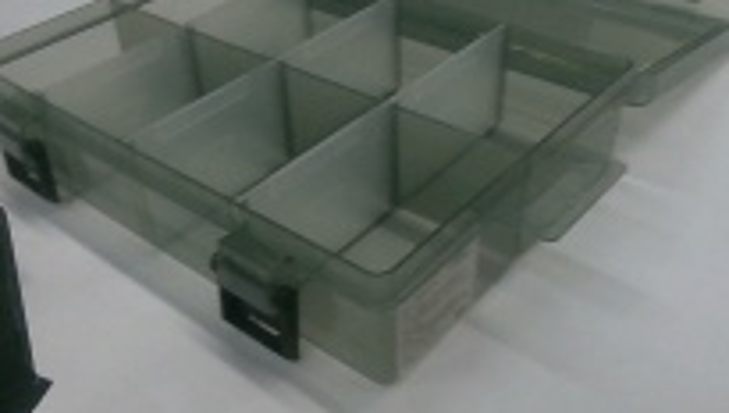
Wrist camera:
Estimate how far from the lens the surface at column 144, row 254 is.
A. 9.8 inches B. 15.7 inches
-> A
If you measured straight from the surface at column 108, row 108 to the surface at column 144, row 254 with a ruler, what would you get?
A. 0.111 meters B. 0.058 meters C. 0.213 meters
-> B
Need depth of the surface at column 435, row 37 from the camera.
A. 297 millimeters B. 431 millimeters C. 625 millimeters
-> A
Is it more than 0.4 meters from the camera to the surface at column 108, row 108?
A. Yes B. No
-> B
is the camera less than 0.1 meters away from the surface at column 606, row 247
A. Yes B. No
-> B
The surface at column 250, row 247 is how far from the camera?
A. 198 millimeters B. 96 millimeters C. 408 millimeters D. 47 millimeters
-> A
